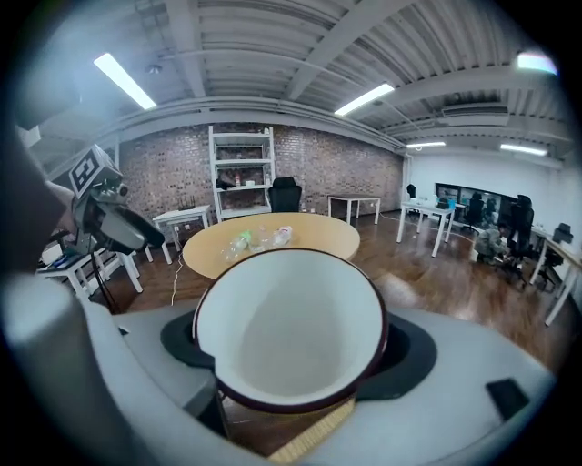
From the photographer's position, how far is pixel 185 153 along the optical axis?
79.78 inches

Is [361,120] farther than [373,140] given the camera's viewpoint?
No

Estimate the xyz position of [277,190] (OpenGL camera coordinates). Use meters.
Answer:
(-0.215, 0.581, -2.014)

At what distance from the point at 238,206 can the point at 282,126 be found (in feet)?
6.52

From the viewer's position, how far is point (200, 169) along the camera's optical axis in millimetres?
2231

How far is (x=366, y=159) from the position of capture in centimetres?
365.0

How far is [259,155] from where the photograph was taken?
259.2 centimetres

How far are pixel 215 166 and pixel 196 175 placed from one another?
459 mm

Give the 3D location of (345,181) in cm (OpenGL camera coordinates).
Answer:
(147.0, 132.2, -355.4)

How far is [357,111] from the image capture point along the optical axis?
2.41 metres

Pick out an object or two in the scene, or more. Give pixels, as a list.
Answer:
- white cup [292, 319]

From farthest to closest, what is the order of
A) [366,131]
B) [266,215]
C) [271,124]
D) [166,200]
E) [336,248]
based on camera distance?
[366,131] > [271,124] > [166,200] > [266,215] > [336,248]

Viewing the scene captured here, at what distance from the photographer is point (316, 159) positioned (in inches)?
120.87

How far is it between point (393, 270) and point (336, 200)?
2554mm

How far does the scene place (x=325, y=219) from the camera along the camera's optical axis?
3.242 feet

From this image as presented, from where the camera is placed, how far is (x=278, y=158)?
275.3 centimetres

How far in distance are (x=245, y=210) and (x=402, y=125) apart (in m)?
4.66

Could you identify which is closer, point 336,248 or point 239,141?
point 336,248
